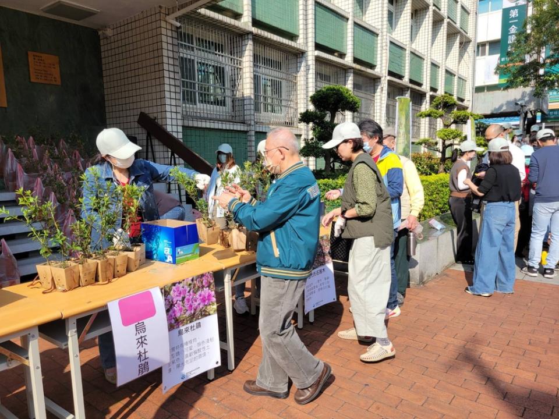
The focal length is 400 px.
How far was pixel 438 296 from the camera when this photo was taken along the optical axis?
5043 millimetres

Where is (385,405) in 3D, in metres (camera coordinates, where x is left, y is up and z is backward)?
(-0.76, -1.42, -2.88)

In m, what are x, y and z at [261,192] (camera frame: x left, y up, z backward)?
(0.16, 0.15, -3.68)

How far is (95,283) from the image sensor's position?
2.63 metres

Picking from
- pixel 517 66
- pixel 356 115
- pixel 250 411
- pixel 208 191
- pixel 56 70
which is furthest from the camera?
pixel 517 66

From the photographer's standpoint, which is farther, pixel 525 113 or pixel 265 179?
pixel 525 113

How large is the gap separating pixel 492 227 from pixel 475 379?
2.24 meters

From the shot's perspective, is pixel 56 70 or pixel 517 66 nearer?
pixel 56 70

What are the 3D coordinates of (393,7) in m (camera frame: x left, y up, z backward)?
(-4.99, 8.82, -17.36)

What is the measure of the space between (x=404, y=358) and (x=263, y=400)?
1.36 metres

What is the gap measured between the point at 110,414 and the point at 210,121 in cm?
666

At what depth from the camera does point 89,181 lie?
2.91 m

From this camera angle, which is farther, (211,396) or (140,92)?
(140,92)

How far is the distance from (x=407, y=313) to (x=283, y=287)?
2422 mm

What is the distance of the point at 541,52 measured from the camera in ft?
62.1

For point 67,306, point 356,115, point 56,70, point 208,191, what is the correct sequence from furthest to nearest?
1. point 356,115
2. point 56,70
3. point 208,191
4. point 67,306

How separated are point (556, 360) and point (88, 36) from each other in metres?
8.62

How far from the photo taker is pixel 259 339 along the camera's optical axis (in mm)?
3980

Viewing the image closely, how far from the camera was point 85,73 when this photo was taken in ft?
24.8

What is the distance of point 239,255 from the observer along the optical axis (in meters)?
3.38

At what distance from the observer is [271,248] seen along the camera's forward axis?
105 inches

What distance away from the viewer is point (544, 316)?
4.41 meters

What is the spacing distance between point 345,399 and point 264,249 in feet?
4.29
